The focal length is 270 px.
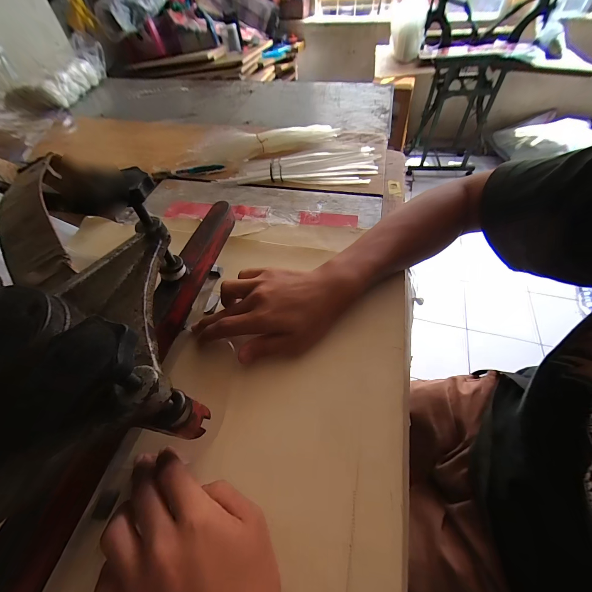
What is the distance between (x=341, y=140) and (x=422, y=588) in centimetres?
75.2

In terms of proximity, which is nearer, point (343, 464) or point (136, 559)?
point (136, 559)

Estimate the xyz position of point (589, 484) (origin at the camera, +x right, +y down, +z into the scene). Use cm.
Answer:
(23.7, 15.2, 21.8)

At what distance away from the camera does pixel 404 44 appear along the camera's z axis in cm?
202.9

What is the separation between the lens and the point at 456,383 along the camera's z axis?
487 millimetres

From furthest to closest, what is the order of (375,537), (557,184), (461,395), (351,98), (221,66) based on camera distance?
(221,66)
(351,98)
(461,395)
(557,184)
(375,537)

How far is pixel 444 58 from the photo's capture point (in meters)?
1.904

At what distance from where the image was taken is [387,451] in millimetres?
229

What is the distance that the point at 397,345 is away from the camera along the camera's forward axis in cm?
28.7

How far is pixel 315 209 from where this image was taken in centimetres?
43.2

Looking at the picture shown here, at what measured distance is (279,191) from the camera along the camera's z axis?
473mm

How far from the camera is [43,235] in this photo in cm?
24.3

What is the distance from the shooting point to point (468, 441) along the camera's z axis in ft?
1.352

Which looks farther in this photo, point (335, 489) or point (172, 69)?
point (172, 69)

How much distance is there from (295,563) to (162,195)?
1.726 feet

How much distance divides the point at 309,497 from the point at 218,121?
851 millimetres

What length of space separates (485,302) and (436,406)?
3.856ft

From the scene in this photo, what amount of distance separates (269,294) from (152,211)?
316 millimetres

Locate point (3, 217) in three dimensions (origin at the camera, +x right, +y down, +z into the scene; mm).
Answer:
(-288, -77, 265)

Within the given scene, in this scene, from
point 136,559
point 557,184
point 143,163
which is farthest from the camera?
point 143,163

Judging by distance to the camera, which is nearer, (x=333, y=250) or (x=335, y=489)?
(x=335, y=489)

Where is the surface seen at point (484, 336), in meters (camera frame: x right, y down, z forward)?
(0.964, 0.205, 1.380)

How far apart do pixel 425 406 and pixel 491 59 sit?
2626 millimetres
